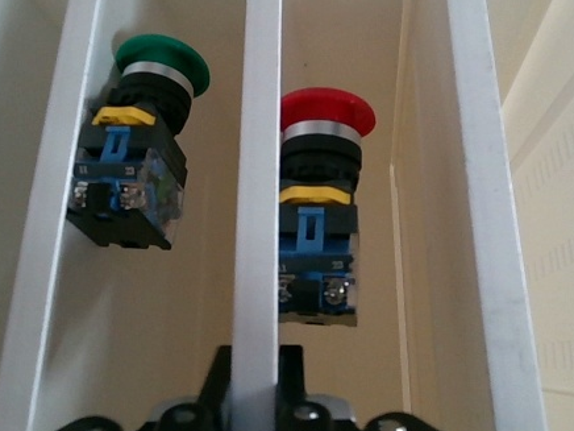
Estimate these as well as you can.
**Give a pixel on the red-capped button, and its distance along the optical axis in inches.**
(323, 203), 6 inches

